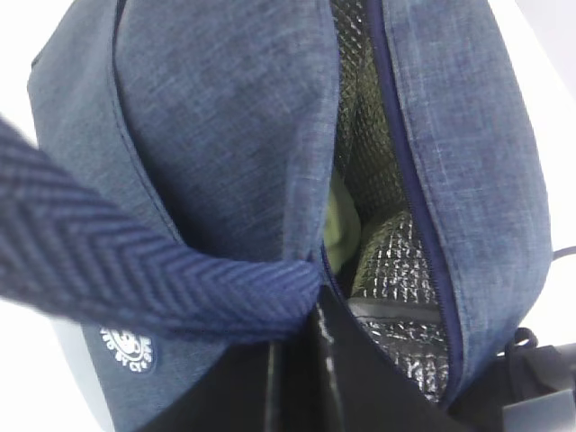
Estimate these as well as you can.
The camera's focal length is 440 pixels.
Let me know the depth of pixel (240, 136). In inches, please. The camera is 4.3 inches from pixel (240, 136).
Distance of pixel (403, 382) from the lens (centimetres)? The camera is 8.0 centimetres from pixel (403, 382).
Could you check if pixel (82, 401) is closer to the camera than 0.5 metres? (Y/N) Y
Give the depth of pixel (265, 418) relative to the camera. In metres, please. Pixel (265, 418) sits about 0.069 metres away.
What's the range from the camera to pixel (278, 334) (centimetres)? About 8.9 centimetres.
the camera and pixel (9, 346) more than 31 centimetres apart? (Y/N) N
